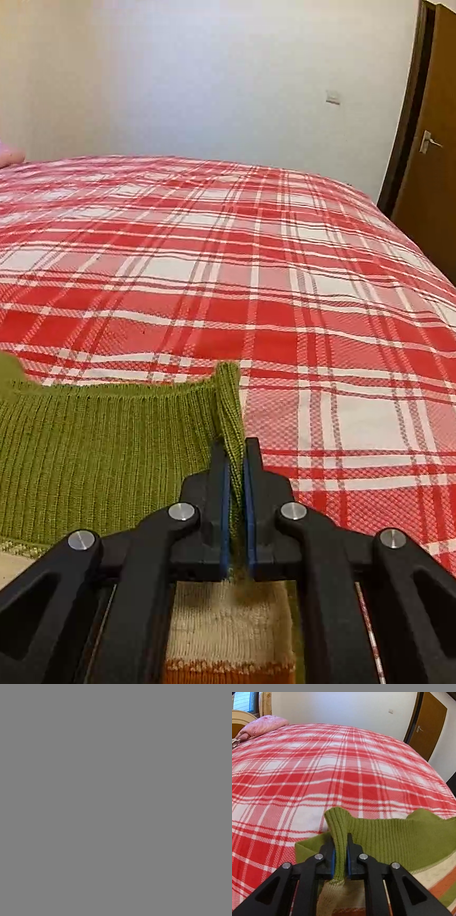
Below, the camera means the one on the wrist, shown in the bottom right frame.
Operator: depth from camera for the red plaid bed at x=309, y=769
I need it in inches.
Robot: Estimated at 9.2 inches.
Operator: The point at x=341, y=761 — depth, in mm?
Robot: Approximately 267 millimetres.
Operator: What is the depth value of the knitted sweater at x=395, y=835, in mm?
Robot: It's 132 millimetres away.
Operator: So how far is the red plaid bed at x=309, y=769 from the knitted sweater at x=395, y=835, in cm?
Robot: I'd say 22.4 centimetres.
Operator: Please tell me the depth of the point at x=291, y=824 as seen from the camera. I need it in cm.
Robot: 14.1 centimetres.
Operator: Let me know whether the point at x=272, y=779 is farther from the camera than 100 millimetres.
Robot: yes
